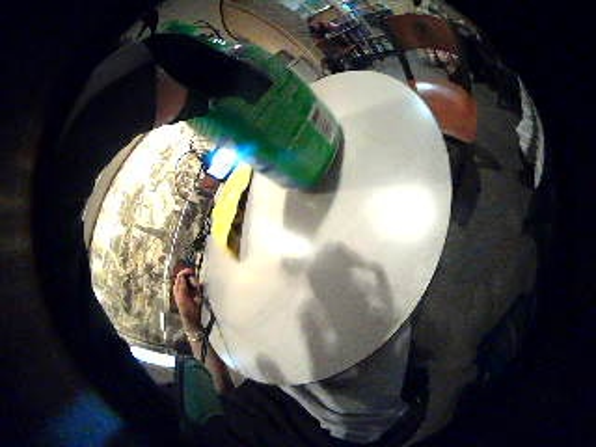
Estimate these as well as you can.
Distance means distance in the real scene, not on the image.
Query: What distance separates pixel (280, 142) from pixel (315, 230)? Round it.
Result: 9cm
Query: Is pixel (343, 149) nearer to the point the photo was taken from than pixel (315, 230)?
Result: No
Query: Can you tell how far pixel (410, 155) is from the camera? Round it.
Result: 11cm
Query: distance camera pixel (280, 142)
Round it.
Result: 12cm
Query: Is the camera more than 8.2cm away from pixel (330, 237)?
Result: Yes
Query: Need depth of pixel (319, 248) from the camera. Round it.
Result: 12cm
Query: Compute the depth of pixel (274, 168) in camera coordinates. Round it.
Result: 14cm
